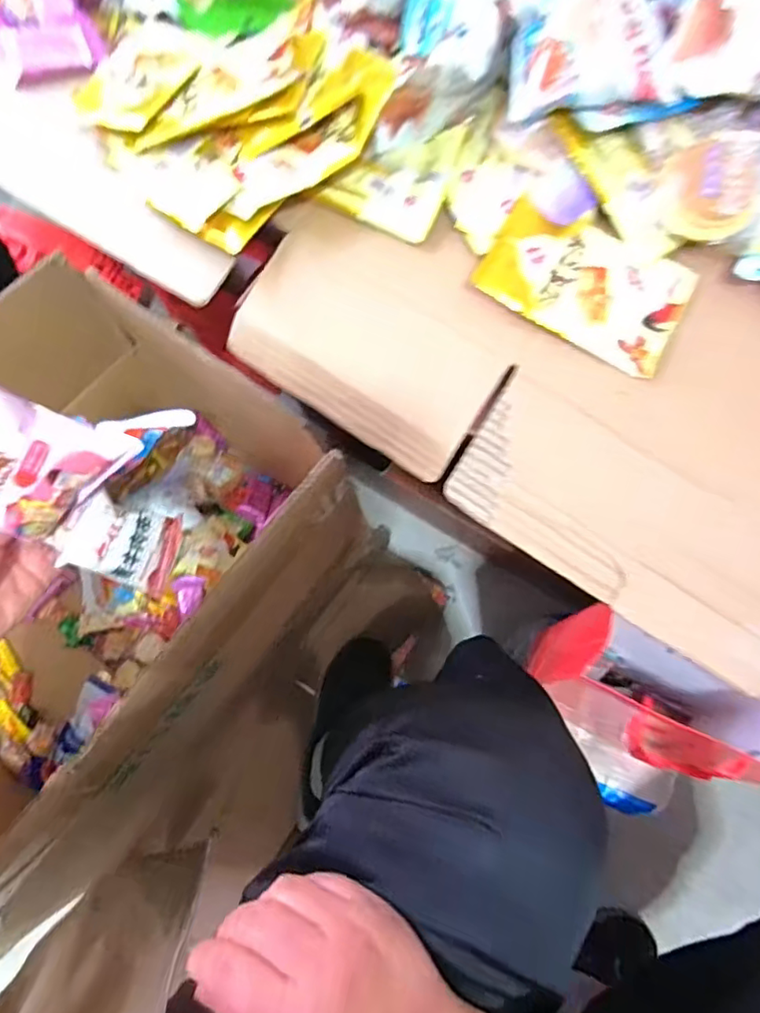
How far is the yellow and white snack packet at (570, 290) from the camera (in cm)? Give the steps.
Edge pixels: (494, 240), (674, 330)
True size ≈ 15.7 cm
Size in the image = √((674 - 494)² + (330 - 240)²) = 201 px
Focal length ≈ 580 px
Distance from the camera = focal length × true size / size in the image = 580 × 15.7 / 201 = 45.3 cm
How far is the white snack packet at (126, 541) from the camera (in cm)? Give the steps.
Edge pixels: (64, 528), (174, 561)
True size ≈ 9.1 cm
Size in the image = √((174 - 64)² + (561 - 528)²) = 115 px
Distance from the camera = focal length × true size / size in the image = 580 × 9.1 / 115 = 45.9 cm
